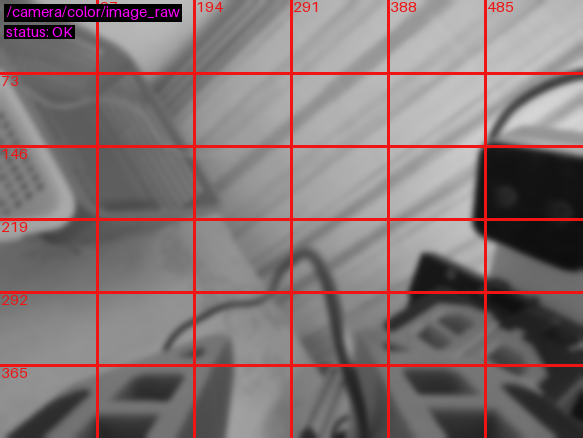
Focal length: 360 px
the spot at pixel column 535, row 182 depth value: 128 mm
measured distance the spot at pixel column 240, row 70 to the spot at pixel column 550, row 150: 785 mm
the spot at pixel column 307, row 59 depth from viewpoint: 761 mm
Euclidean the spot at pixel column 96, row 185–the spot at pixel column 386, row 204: 526 mm
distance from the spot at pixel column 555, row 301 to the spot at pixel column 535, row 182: 55 mm
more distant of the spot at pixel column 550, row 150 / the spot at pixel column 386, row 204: the spot at pixel column 386, row 204
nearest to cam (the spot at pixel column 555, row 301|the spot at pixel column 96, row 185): the spot at pixel column 555, row 301
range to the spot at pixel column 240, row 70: 813 mm
